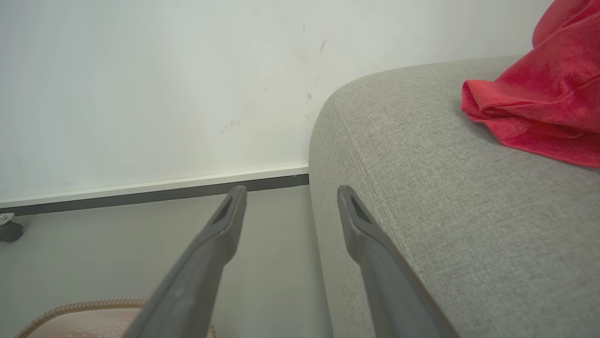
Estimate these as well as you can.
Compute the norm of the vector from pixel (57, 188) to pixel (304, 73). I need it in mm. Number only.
754

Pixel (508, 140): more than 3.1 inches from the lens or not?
Yes

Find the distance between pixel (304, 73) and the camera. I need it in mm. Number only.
452

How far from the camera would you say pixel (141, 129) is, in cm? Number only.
51.8

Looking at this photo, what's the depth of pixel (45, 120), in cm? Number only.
49.1

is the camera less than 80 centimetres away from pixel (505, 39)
Yes

